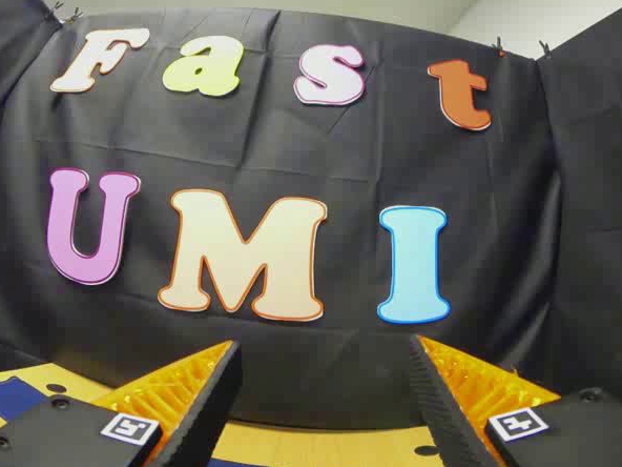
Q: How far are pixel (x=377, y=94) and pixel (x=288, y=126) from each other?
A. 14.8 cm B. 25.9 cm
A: B. 25.9 cm
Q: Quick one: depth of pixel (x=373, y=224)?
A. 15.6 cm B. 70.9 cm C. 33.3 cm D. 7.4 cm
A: B. 70.9 cm
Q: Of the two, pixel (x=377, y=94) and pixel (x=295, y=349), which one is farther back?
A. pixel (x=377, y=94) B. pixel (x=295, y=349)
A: A. pixel (x=377, y=94)
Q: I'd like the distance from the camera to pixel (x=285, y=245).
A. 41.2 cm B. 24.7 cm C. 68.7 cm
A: C. 68.7 cm
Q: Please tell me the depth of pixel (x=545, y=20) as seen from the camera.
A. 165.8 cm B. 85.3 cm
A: B. 85.3 cm
